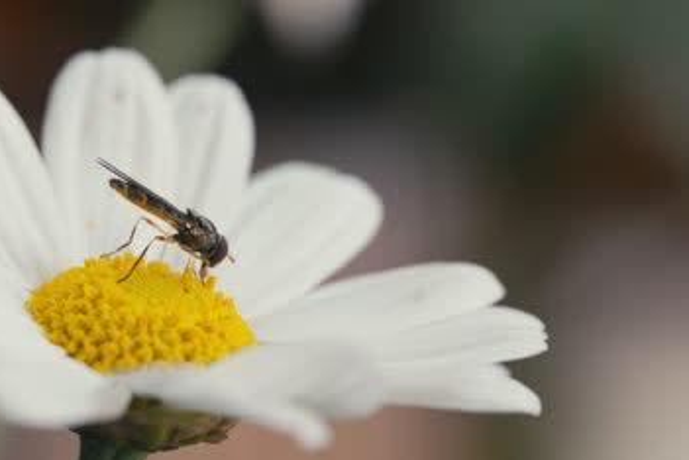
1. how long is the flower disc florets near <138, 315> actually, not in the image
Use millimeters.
It measures roughly 12 mm.
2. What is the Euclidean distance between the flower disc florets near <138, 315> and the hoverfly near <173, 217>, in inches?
Approximately 0.4 in.
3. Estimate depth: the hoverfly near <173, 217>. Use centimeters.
About 12.9 cm.
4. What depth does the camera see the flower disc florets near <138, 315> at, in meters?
Depth: 0.120 m.
